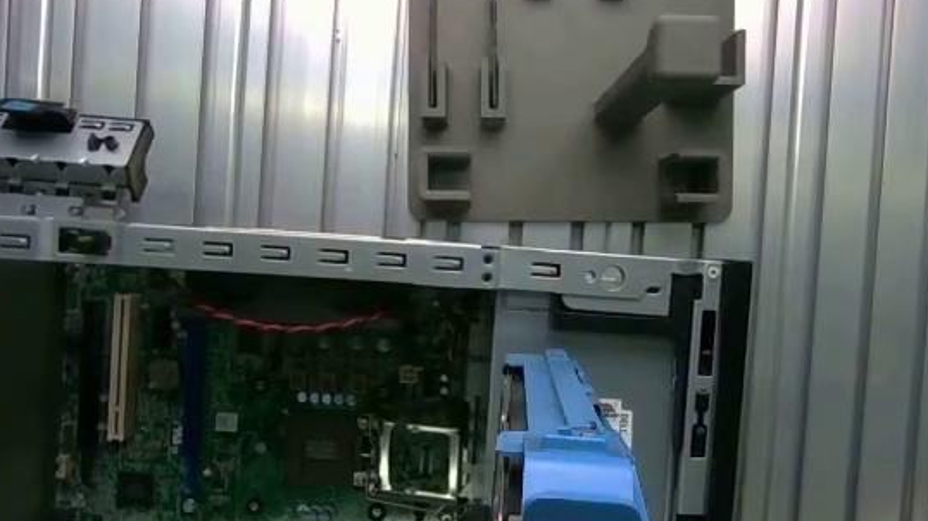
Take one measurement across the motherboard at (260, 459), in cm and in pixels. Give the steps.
Actual span ≈ 24.7 cm
Edge pixels: (59, 447), (467, 473)
Span in the image = √((467 − 59)² + (473 − 447)²) = 409 px
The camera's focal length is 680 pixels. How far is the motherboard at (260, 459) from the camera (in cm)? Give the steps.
Distance from the camera = focal length × actual span / span in the image = 680 × 24.7 / 409 = 41.1 cm
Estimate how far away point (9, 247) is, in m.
0.254
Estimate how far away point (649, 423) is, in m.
0.284
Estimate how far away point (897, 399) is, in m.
0.451
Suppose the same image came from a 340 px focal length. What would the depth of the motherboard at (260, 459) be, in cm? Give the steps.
Distance from the camera = focal length × actual span / span in the image = 340 × 24.7 / 409 = 20.5 cm
